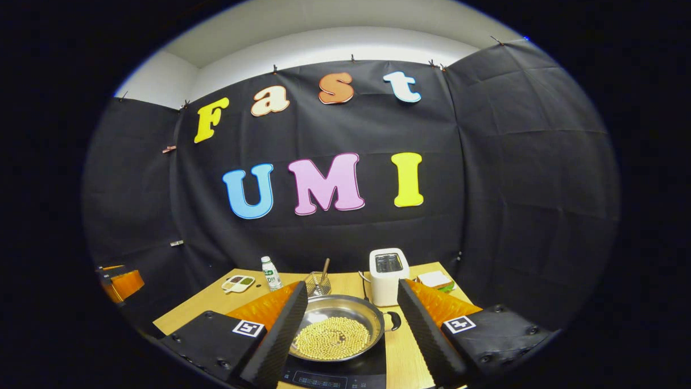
depth excess of the sandwich at <435, 280> over the pot at <335, 333> (centimeters): 19.8
the divided dish at <238, 284> depth (centimeters): 70.7
depth at the white toaster at <387, 276> (centimeters): 50.1
the surface at <232, 241> to the surface at <223, 291> depth separation (centimeters): 27.0
measured depth of the small white bottle at <269, 273> (centimeters): 64.6
camera depth of the surface at <468, 281> (centimeters): 84.3
estimated 3D distance, the surface at <232, 241> to the small white bottle at <269, 273> (centimeters): 47.4
the surface at <433, 247> camera range (centimeters): 97.1
